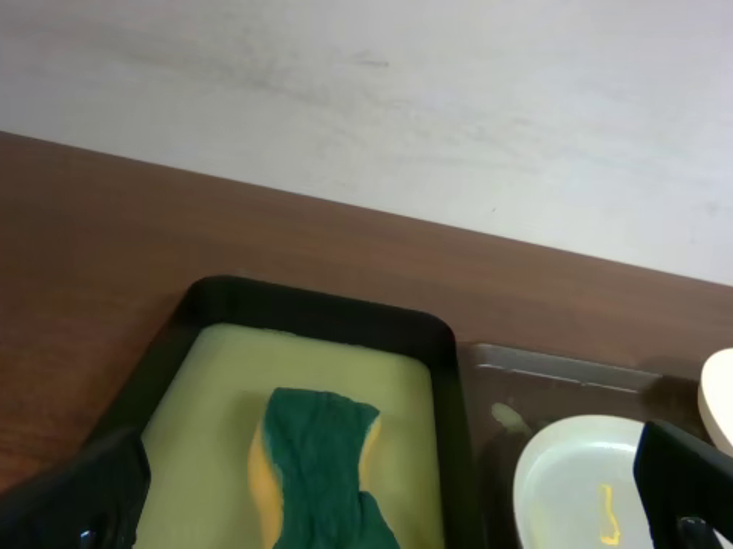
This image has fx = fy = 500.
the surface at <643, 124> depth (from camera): 55 cm
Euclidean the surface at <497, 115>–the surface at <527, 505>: 43 cm
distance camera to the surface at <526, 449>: 30 cm
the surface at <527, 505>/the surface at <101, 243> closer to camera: the surface at <527, 505>
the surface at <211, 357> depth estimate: 35 cm
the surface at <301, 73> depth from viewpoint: 56 cm
